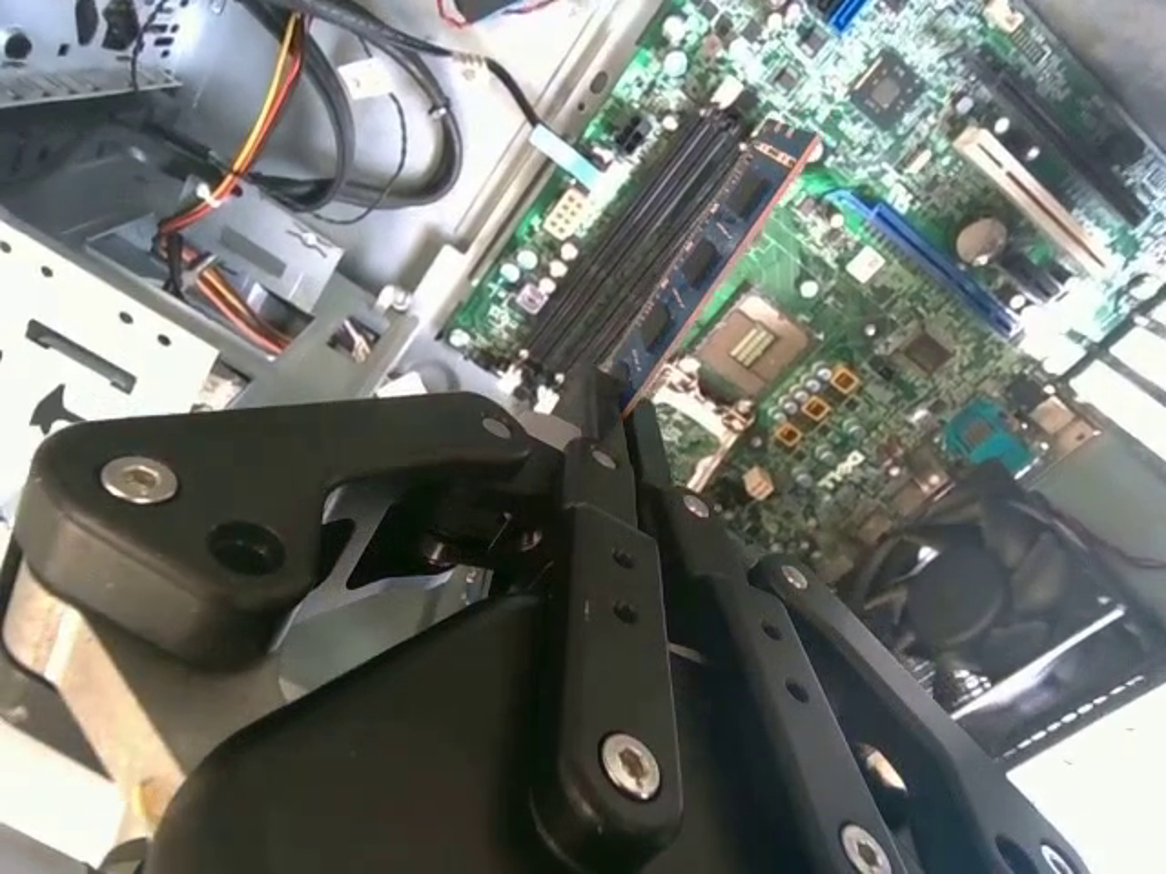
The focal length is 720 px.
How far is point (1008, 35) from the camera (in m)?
0.266
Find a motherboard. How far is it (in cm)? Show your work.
Location: (871, 328)
Opposite edges: (611, 97), (1070, 396)
Size in the image = √((1070 − 611)² + (396 − 97)²) = 548 px
Real size ≈ 24.5 cm
Distance = focal length × real size / size in the image = 720 × 24.5 / 548 = 32.2 cm
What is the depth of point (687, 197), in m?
0.296
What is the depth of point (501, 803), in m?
0.062
